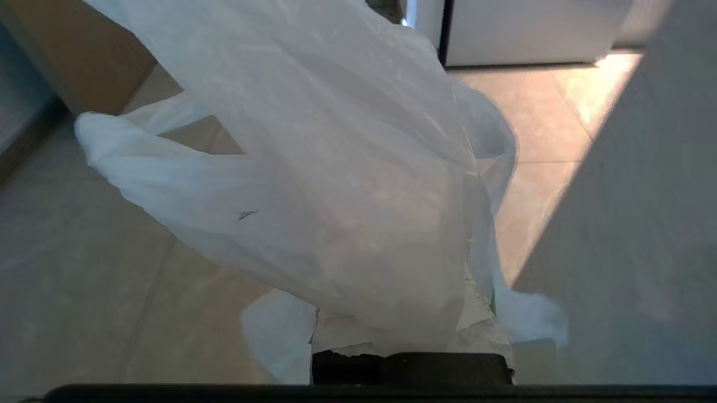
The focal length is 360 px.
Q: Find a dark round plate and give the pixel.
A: I can't see the dark round plate here.
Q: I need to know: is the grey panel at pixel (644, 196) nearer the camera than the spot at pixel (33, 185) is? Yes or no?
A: yes
